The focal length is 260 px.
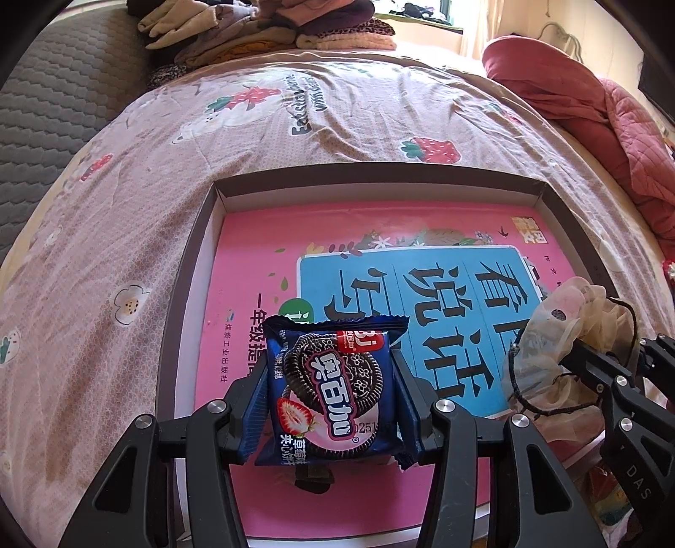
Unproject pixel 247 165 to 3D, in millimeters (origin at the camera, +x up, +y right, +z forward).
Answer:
(115, -80, 213)

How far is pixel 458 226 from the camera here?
0.575 feet

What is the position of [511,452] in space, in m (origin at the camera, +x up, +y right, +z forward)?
(-0.046, 0.051, 0.050)

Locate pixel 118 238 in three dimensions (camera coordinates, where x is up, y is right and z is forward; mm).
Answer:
(45, -193, 171)

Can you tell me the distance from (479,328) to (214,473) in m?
0.145

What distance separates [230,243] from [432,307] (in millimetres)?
137

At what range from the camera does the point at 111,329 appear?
0.426 ft

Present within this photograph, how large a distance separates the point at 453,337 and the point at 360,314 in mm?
54

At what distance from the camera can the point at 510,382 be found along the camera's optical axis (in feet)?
0.327

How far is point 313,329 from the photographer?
104mm

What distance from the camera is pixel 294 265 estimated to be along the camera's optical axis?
159 mm

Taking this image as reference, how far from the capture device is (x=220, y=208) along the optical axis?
6.85 inches

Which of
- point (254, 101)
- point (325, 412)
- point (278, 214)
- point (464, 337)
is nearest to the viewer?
point (325, 412)

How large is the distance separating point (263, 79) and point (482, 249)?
47.1 cm

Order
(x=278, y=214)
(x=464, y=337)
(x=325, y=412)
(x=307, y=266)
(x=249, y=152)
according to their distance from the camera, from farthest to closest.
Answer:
1. (x=249, y=152)
2. (x=278, y=214)
3. (x=307, y=266)
4. (x=464, y=337)
5. (x=325, y=412)

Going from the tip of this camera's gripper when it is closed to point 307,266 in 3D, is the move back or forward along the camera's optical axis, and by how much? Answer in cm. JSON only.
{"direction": "forward", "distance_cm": 2.8}

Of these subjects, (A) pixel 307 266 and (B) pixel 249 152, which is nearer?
(A) pixel 307 266

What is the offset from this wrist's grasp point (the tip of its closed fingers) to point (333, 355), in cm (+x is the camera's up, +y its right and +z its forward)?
(0.9, 0.0, -3.3)

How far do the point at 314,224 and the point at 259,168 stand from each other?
0.091 metres

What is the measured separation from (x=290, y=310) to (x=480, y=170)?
18.5 centimetres

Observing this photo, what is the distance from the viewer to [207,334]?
13.5cm

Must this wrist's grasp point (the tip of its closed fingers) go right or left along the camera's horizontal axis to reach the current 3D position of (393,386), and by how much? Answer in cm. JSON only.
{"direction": "right", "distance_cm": 2.3}

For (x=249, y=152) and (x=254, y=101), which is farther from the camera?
(x=254, y=101)

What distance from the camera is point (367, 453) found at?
8.2cm

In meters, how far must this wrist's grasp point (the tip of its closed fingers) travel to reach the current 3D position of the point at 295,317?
0.030

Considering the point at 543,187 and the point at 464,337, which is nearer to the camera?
the point at 464,337

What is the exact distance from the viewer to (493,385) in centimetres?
11.6
